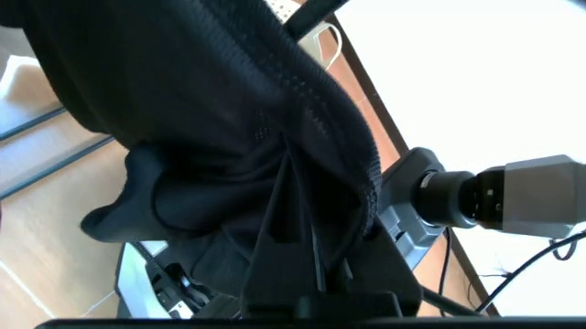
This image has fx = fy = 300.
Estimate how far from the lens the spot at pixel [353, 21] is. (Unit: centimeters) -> 134.1
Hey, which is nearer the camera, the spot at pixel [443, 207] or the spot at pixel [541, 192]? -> spot at pixel [541, 192]
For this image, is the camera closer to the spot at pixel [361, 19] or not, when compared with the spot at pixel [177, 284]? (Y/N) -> N
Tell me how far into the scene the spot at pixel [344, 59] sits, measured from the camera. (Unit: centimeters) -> 149.2
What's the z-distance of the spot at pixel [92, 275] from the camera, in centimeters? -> 100.3
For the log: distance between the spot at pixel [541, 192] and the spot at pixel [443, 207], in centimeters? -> 11.7
